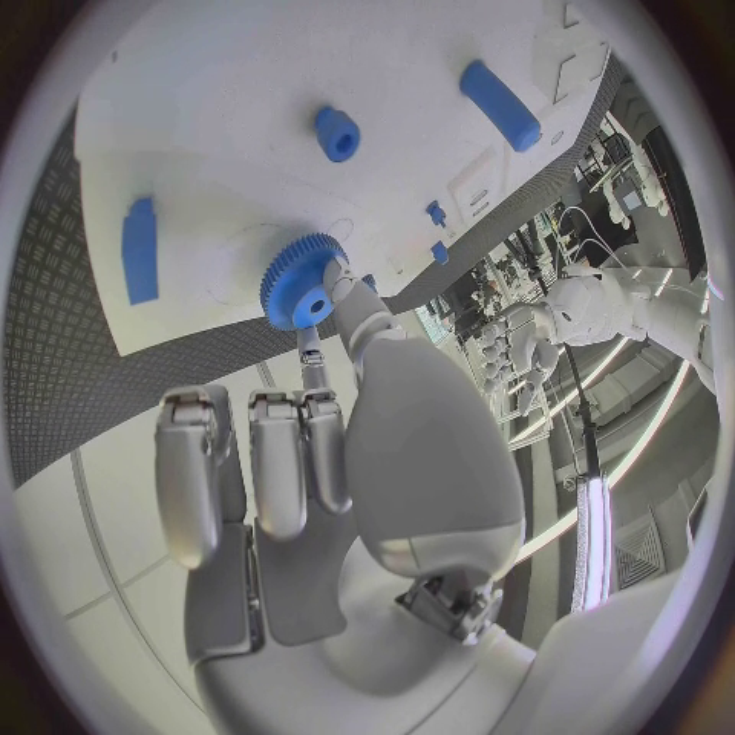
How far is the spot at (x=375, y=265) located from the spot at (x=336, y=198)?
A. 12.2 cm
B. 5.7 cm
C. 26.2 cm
A
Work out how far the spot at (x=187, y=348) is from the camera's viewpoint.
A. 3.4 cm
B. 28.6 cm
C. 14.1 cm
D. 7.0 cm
C
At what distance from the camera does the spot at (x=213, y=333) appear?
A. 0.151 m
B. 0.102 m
A
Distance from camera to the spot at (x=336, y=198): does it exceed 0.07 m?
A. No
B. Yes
B
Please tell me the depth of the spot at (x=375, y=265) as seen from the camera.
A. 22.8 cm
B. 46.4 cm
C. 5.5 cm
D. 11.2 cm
A
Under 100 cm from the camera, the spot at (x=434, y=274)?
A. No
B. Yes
B
